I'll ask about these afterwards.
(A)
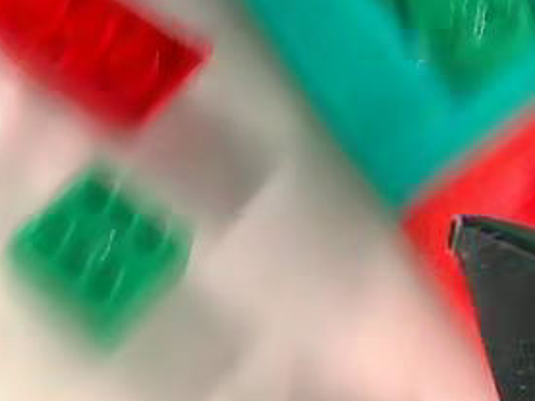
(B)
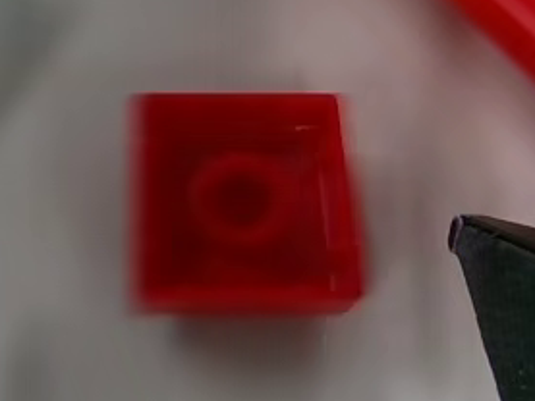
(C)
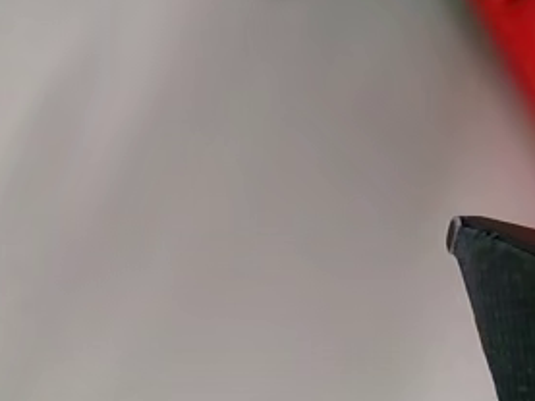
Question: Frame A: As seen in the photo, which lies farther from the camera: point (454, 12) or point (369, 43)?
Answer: Point (454, 12).

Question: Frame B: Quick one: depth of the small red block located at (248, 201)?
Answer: 121 mm.

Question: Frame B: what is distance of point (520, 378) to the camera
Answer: 93 mm.

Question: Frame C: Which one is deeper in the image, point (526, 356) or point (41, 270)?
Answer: Point (41, 270).

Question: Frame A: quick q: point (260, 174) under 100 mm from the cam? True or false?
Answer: False.

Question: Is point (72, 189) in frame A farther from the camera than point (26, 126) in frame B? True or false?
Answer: True.

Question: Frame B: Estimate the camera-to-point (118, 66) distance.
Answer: 130 mm.

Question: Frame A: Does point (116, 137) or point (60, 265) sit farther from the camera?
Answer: Point (116, 137).

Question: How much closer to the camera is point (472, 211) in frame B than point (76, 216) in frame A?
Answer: 56 mm.

